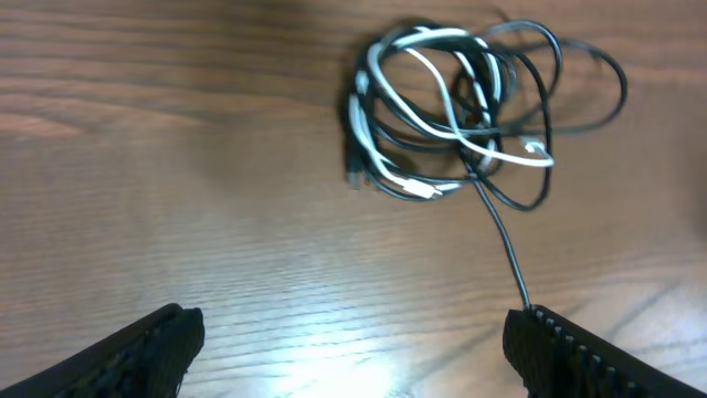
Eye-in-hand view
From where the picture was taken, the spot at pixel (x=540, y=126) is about 30.1 cm away.
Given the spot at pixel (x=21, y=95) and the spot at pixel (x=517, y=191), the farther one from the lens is the spot at pixel (x=517, y=191).
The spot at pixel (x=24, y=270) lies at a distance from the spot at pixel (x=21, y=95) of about 10.4 cm.
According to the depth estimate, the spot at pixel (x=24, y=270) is 21.3 cm from the camera.
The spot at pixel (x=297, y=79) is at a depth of 25.1 cm.
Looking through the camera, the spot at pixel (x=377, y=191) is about 26.6 cm away.
